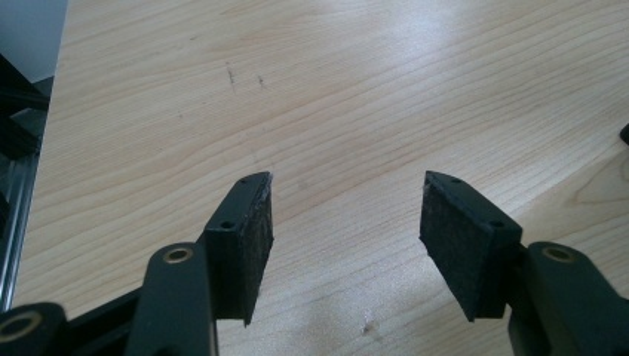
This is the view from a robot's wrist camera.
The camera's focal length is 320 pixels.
Is the separation between the spot at pixel (165,31) and the camera under 50 centimeters? Return a boolean.
true
Next, the distance between the spot at pixel (411,261) and the spot at pixel (165,31). Tell me briefly.
Around 30.2 centimeters.
How far is the spot at pixel (435,244) from me, looking through this camera? Tell me briefly.
Roughly 9.7 centimeters.
What depth would a depth sensor at the camera report for the spot at pixel (411,261)? Answer in a sentence.
It's 15.1 centimeters away.
Can you tell how far the spot at pixel (301,20) is from the camera? Tell me briefly.
Depth: 27.9 centimeters.
Can you tell how far the spot at pixel (432,233) is from the camera? Tell me briefly.
Looks like 9.8 centimeters.
Depth check: which is nearer the camera, the spot at pixel (201,273) or the spot at pixel (516,209)? Answer in a sentence.
The closer one is the spot at pixel (201,273).
